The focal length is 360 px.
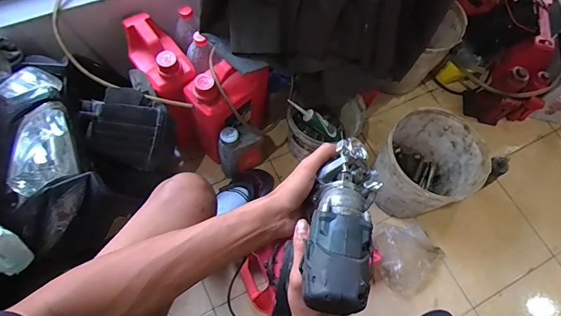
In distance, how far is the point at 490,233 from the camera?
100.4 centimetres

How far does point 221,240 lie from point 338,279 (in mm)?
149

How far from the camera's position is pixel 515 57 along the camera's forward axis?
3.535ft

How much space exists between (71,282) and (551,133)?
4.412 ft

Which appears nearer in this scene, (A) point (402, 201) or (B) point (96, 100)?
(B) point (96, 100)

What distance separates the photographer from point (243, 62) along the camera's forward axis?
2.524ft

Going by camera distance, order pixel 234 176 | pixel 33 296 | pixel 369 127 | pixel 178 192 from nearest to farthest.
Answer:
pixel 33 296
pixel 178 192
pixel 234 176
pixel 369 127

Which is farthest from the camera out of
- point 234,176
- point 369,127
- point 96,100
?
point 369,127

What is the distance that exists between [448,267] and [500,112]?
1.634ft

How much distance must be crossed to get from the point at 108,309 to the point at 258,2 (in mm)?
635

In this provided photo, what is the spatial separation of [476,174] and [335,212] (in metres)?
0.653

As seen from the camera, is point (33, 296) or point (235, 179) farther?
point (235, 179)

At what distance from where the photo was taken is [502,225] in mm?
1017

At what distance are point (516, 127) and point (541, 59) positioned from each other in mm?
216

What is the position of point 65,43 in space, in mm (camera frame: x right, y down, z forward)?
(-446, -238, 745)

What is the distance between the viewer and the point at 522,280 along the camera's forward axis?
3.147 feet

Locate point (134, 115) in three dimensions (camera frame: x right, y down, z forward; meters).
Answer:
(-0.300, -0.088, 0.738)

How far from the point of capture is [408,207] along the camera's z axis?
2.956 ft

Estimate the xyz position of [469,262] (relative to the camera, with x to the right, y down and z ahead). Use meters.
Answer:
(0.509, 0.281, 0.967)

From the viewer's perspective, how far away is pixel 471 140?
2.852 ft

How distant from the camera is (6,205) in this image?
62.2cm

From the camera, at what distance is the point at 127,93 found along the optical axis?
0.709 meters
